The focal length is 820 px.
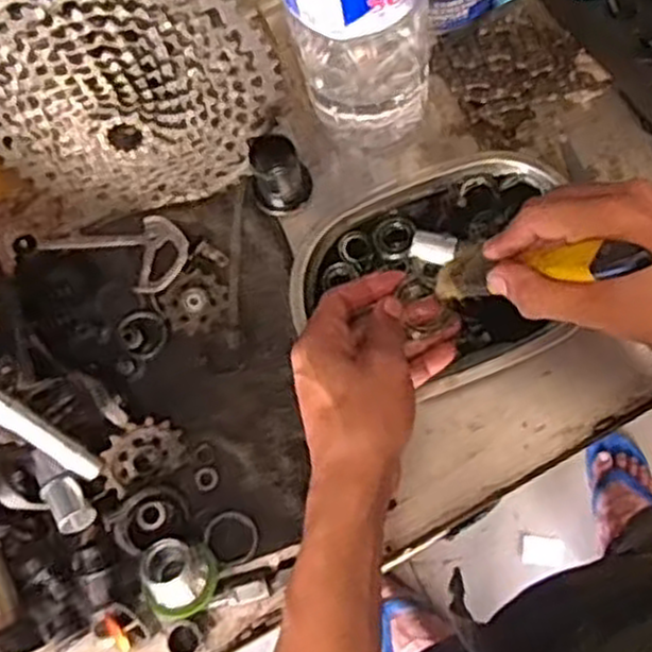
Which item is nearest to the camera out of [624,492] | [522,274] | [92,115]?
[522,274]

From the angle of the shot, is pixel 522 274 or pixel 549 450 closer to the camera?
pixel 522 274

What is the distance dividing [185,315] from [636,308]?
0.335 m

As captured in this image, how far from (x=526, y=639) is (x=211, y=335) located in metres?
0.296

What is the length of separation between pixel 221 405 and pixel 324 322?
0.145 metres

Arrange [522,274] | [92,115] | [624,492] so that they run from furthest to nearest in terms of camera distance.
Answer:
1. [624,492]
2. [92,115]
3. [522,274]

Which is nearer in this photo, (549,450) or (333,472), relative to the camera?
(333,472)

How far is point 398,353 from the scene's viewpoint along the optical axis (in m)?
0.485

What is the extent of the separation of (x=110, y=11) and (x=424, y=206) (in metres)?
0.249

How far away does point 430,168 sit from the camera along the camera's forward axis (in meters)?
0.617

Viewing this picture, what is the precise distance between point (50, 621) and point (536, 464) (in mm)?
336

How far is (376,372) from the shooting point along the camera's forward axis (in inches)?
18.40

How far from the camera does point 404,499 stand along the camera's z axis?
22.87 inches

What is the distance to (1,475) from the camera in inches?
22.50

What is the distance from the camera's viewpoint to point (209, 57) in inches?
21.11

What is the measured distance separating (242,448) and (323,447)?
0.492ft

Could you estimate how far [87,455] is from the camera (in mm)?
570

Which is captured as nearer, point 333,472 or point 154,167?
point 333,472

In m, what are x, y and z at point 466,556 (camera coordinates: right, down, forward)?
(0.234, 0.377, 1.372)

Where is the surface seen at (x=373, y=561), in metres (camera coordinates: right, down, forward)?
(0.026, 0.121, 0.441)

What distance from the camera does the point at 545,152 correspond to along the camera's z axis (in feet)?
2.008

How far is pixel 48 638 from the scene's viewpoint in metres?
0.580

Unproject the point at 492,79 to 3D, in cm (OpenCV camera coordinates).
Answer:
(13.0, -19.3, 62.0)
